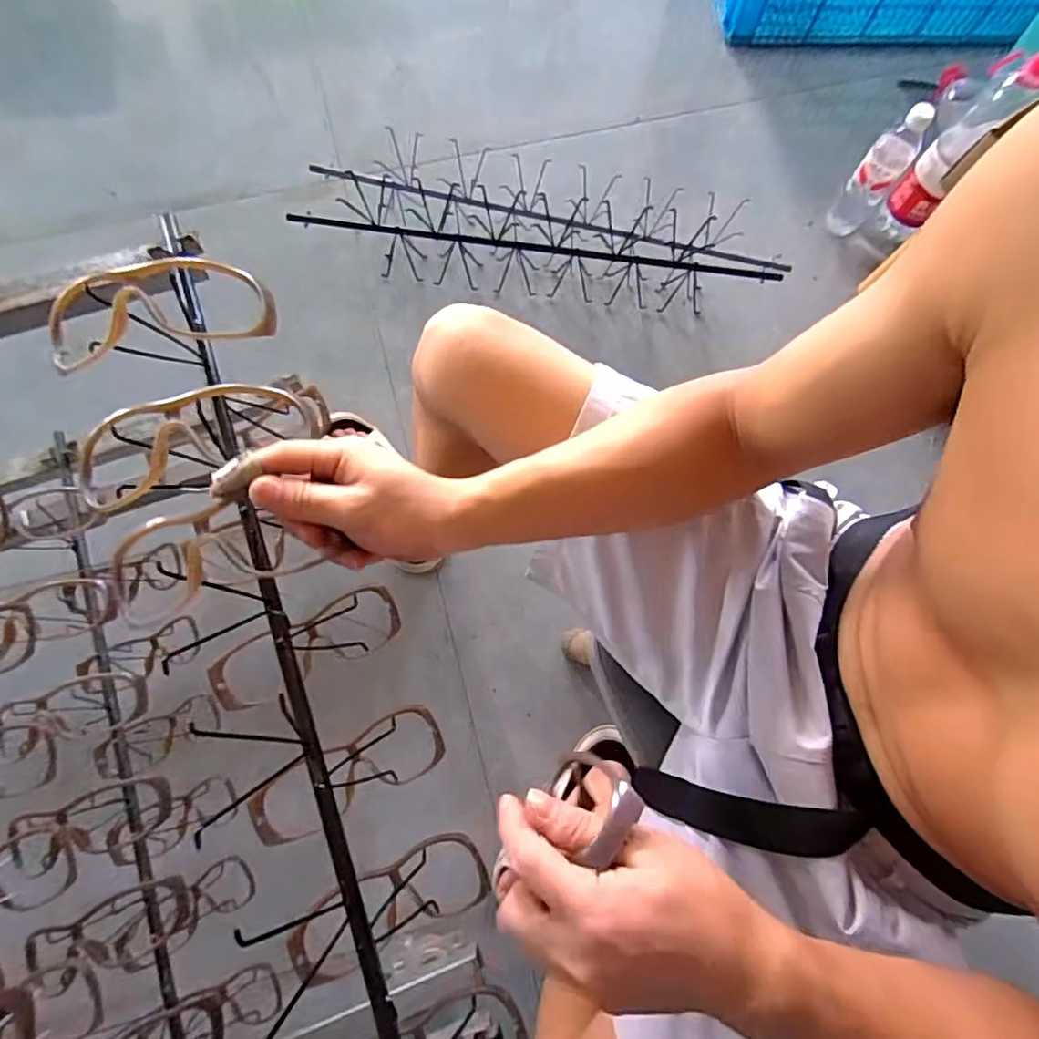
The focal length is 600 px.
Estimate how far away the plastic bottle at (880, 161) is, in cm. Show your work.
Opposite edges: (931, 103), (831, 233)
Physical size: about 25.0 cm
Apparent size = sqrt((931 - 831)^2 + (233 - 103)^2) = 164 px
Depth = focal length * physical size / apparent size = 600 * 25.0 / 164 = 91.5 cm
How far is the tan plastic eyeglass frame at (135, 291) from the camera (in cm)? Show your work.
Opposite edges: (49, 333), (270, 291)
Physical size: about 13.6 cm
Apparent size = sqrt((270 - 49)^2 + (333 - 291)^2) = 225 px
Depth = focal length * physical size / apparent size = 600 * 13.6 / 225 = 36.3 cm
